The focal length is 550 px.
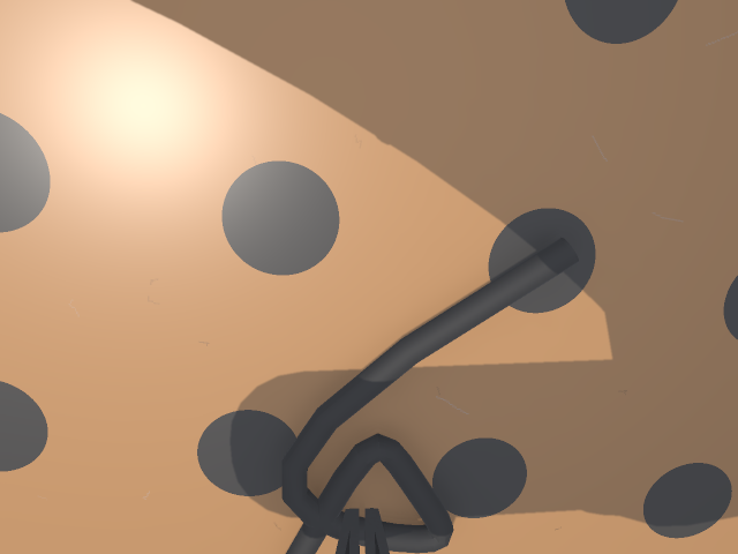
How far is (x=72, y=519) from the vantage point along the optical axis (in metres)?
0.138

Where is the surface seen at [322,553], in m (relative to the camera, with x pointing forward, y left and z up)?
(0.147, 0.013, -0.074)

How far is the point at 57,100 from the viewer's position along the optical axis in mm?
107

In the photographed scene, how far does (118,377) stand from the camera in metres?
0.127

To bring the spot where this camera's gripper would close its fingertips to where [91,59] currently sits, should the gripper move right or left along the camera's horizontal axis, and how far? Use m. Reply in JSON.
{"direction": "left", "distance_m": 0.052}

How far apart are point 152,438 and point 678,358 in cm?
13.1

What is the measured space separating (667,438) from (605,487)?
0.021m

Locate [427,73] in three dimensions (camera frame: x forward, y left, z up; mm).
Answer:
(111, -12, 41)

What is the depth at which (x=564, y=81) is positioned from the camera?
4.46 inches

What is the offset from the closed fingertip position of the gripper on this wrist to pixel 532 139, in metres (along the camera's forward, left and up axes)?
(0.015, -0.036, 0.078)

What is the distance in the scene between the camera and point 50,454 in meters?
0.131

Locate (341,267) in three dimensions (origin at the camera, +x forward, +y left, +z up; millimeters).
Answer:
(122, 6, 2)

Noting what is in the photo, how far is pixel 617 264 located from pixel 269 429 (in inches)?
3.61

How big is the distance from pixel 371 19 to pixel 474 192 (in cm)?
4.1

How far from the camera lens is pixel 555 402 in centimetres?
13.7

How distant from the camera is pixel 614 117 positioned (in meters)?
0.116

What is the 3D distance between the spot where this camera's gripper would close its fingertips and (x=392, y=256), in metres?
0.058

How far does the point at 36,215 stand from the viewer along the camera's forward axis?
114 millimetres

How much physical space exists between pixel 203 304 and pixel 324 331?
0.028 m

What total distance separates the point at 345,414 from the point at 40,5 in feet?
0.337

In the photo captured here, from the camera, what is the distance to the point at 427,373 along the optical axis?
0.132m
